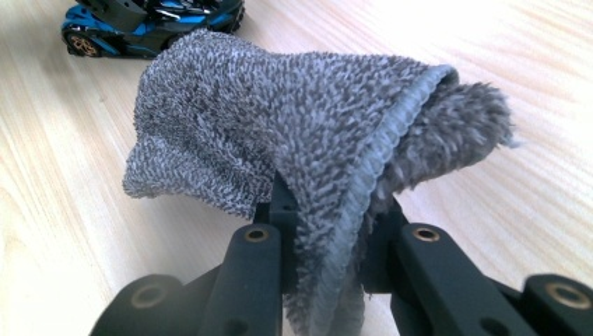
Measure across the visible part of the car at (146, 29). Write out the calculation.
Actual span ≈ 12.3 cm
Edge pixels: (62, 29), (238, 29)
Span in the image = 238 − 62 = 176 px
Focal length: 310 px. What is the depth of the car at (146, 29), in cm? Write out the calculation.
Depth = focal length × actual span ÷ span in the image = 310 × 12.3 ÷ 176 = 21.7 cm
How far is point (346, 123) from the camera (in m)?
0.08
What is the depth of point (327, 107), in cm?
8.1
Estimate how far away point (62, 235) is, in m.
0.17
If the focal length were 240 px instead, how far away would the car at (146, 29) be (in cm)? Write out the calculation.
Depth = focal length × actual span ÷ span in the image = 240 × 12.3 ÷ 176 = 16.8 cm
